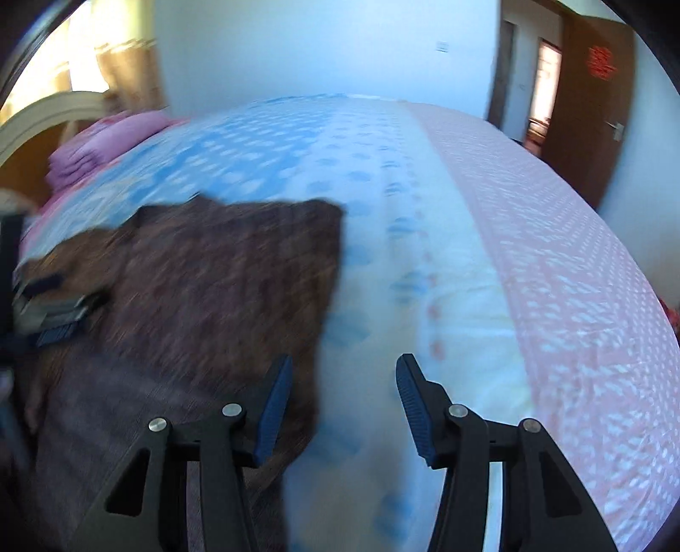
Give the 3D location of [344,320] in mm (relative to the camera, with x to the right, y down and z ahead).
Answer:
(1, 19, 177)

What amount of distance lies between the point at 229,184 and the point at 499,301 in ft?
1.142

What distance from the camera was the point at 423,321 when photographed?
0.570 feet

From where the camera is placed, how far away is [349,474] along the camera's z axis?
111mm

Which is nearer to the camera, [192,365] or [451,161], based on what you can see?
[192,365]

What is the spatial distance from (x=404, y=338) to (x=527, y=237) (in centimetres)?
22.1

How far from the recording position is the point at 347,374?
0.151 metres

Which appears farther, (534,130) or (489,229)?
(534,130)

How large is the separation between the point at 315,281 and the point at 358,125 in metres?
0.494

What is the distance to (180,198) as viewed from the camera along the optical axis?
31.1 cm

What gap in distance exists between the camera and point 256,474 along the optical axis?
0.336ft

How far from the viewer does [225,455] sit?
0.177 feet

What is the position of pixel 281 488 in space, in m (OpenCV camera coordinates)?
(-0.031, 0.100, 0.102)

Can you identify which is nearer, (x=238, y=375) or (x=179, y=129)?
(x=238, y=375)

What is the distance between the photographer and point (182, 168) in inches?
15.60

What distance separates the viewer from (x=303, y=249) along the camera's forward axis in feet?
0.681

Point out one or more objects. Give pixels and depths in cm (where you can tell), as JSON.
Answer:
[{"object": "pink patterned band", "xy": [574, 306]}, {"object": "sweater", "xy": [204, 289], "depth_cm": 18.2}]

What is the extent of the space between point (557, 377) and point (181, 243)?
0.350m
